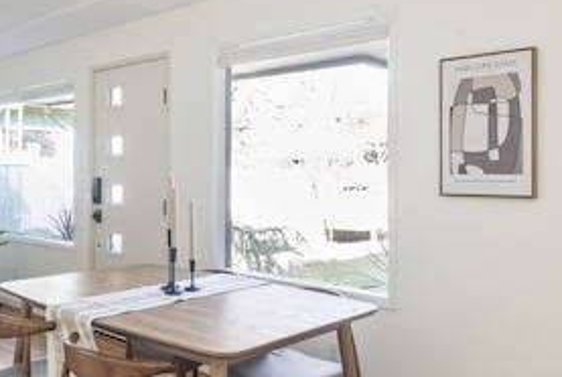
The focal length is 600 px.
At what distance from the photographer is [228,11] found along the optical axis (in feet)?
12.3

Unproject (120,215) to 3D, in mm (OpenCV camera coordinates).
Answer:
(-1233, 216, 4651)

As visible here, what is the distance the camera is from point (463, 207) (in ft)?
8.86

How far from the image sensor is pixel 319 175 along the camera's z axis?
3.67 meters

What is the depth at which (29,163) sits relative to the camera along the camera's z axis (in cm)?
599

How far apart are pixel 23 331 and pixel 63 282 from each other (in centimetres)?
79

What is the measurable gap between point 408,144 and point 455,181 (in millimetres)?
307

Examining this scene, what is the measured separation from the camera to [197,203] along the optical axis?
3910 millimetres

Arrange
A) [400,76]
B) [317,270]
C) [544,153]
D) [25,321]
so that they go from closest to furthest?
[25,321] → [544,153] → [400,76] → [317,270]

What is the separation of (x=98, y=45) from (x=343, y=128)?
233 centimetres

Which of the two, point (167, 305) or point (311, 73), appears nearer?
point (167, 305)

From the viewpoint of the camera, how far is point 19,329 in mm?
2042

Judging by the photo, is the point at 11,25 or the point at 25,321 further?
the point at 11,25

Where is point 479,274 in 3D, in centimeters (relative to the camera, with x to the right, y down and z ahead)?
(88, 38, 263)

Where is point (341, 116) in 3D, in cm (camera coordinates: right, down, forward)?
(36, -42, 352)

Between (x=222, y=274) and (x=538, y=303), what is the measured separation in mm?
1482

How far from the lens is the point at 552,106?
8.01 feet

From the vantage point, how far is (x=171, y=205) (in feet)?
8.61

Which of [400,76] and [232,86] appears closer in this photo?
[400,76]

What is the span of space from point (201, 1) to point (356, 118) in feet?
4.30

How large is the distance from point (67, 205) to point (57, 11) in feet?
5.97

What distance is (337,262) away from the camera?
11.4 ft

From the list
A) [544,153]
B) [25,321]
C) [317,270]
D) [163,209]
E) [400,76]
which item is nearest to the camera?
[25,321]
